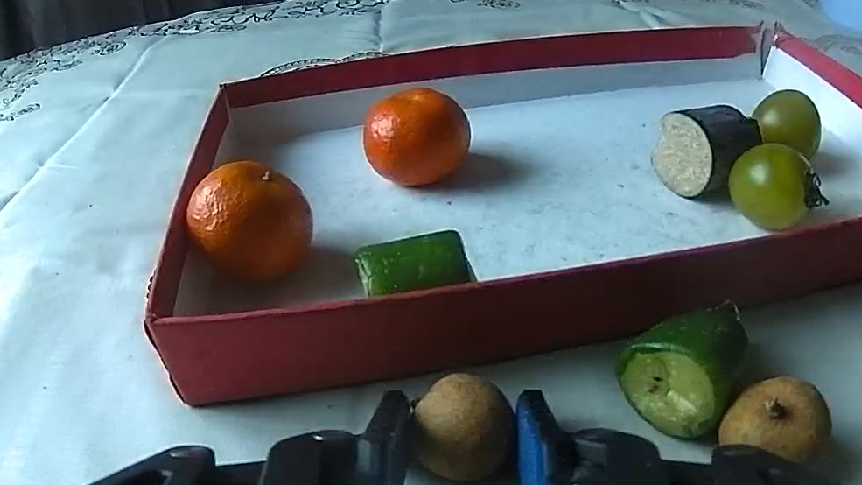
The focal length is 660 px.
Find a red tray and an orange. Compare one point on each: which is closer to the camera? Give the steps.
Red tray: at (573, 117), depth: about 32.6 cm
Orange: at (418, 129), depth: about 25.7 cm
Compare the depths: 25.7 < 32.6
Closer: orange
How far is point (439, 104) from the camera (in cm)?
26.2
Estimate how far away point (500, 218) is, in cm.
25.2
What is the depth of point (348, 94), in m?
0.323
